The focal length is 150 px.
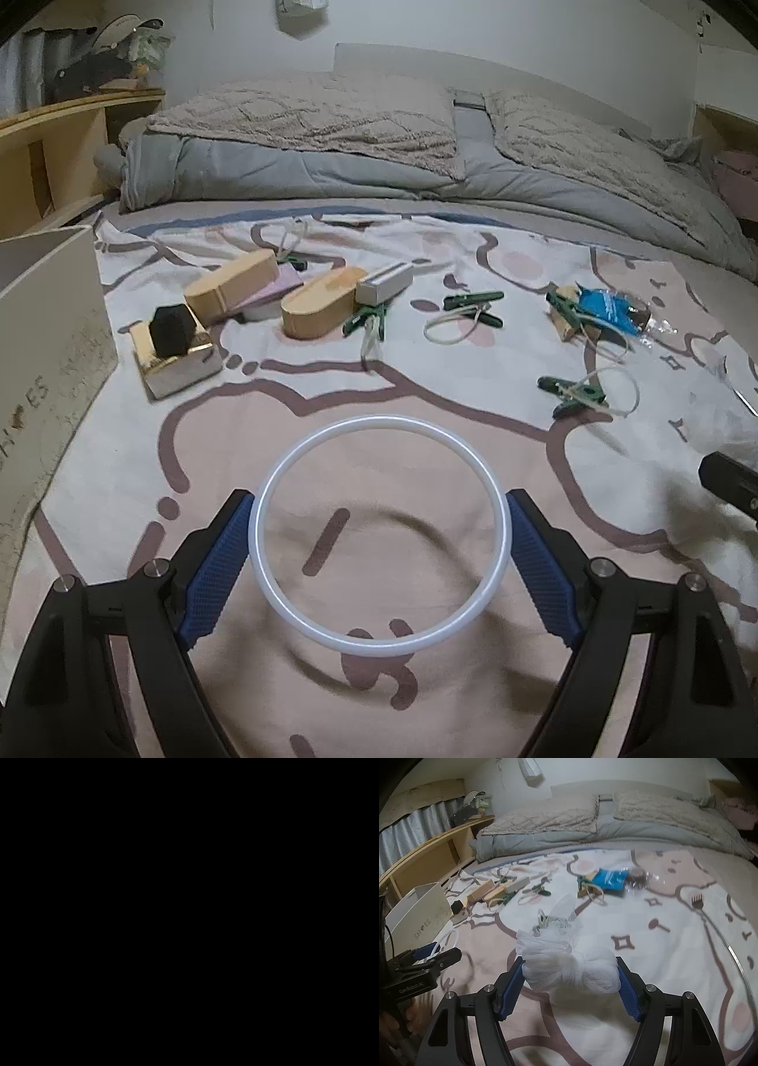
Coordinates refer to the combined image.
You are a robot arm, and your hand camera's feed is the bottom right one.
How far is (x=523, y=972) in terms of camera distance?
9.7 cm

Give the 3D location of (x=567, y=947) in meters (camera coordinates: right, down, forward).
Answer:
(-0.002, 0.019, 0.103)

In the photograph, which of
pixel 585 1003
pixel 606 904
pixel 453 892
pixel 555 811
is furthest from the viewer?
pixel 555 811

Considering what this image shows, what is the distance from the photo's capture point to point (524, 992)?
14.7 cm

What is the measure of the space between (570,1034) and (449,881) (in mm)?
968

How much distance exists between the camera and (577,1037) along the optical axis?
102mm

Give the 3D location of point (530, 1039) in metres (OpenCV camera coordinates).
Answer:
(-0.038, 0.115, 0.104)

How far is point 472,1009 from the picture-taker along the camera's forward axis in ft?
0.19

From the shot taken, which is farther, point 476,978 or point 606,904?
point 606,904

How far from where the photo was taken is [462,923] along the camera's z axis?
0.957 feet

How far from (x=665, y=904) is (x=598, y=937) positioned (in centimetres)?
13.9

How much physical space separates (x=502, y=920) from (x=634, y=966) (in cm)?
23.8

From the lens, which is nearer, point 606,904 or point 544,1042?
point 544,1042

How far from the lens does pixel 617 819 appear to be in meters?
0.60

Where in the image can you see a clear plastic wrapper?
(642,878)

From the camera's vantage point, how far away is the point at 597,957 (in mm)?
103

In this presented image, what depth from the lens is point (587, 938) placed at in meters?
0.20

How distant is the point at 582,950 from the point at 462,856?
127.8 centimetres
